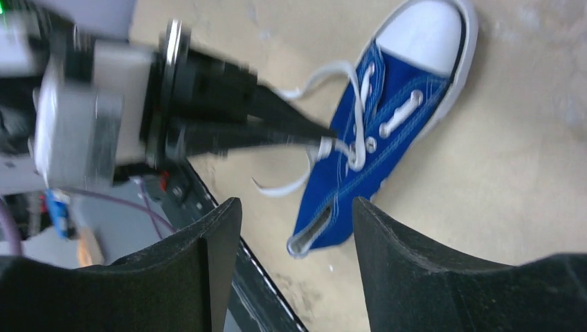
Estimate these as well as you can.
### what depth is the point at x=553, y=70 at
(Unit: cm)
Roughly 21.1 cm.

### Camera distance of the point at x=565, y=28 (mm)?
The camera is 205 mm from the point at x=565, y=28.

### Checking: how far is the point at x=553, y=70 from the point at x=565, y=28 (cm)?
Around 2.7 cm, point to point.

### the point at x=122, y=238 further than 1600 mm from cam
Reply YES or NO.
NO

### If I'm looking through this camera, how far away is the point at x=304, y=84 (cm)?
Roughly 34.4 cm.

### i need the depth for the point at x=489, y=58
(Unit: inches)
It's roughly 9.2 in from the lens.

